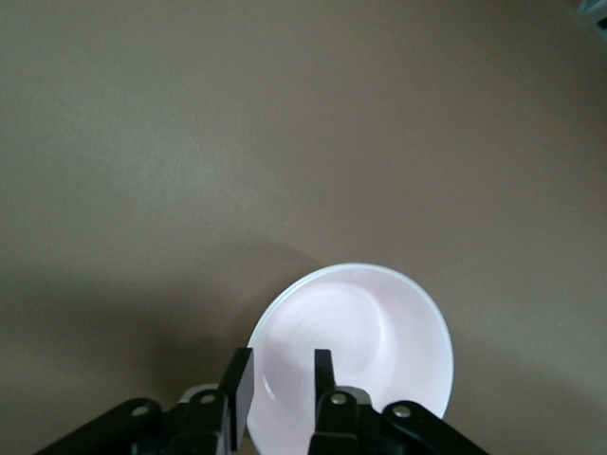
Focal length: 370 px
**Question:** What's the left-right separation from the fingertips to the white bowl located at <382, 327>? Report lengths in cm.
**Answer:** Just about 6.0 cm right.

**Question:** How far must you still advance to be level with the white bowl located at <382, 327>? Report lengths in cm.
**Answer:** I'd say 7.4 cm.

